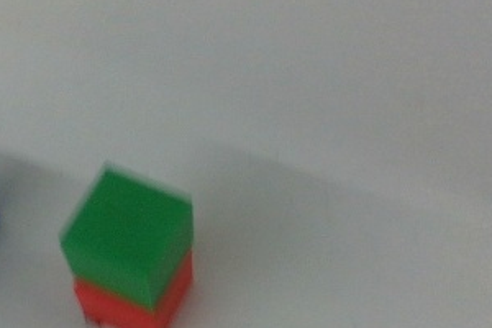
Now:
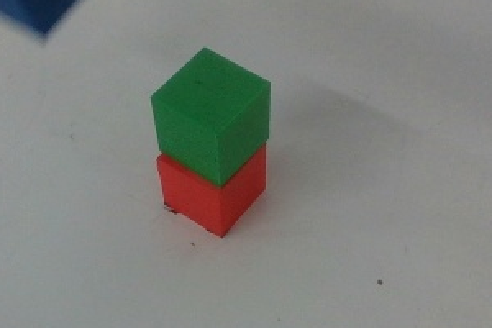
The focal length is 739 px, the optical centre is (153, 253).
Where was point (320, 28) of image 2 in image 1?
[205, 64]
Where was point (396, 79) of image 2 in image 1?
[297, 115]
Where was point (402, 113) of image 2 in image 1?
[313, 156]
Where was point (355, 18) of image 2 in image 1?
[239, 46]
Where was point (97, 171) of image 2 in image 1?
[0, 290]
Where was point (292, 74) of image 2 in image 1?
[188, 127]
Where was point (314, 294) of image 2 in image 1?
out of view
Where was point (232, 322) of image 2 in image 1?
out of view
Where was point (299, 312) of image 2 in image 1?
out of view
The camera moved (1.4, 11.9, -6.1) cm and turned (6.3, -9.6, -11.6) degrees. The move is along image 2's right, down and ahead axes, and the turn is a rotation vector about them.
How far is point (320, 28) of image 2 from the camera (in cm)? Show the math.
In image 1: (205, 64)
Lens distortion: small
Without the rotation = (205, 64) rotated by (-6.3, 9.6, 11.6) degrees = (359, 171)
Shift in y = 171 - 28 = 143 px
Pixels from centre = 171 - 253 = -82 px
Depth = (focal length × move down - pixels from centre × move ahead) / shift = (739 × 11.9 - (-82) × (-6.1)) / 143 = (8794.1 - 500.2) / 143 = 8293.9 / 143 = 58.0 cm
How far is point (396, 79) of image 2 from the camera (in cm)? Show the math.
In image 1: (297, 115)
Lens distortion: small
Without the rotation = (297, 115) rotated by (-6.3, 9.6, 11.6) degrees = (446, 238)
Shift in y = 238 - 79 = 159 px
Pixels from centre = 238 - 253 = -15 px
Depth = (focal length × move down - pixels from centre × move ahead) / shift = (739 × 11.9 - (-15) × (-6.1)) / 159 = (8794.1 - 91.5) / 159 = 8702.6 / 159 = 54.7 cm
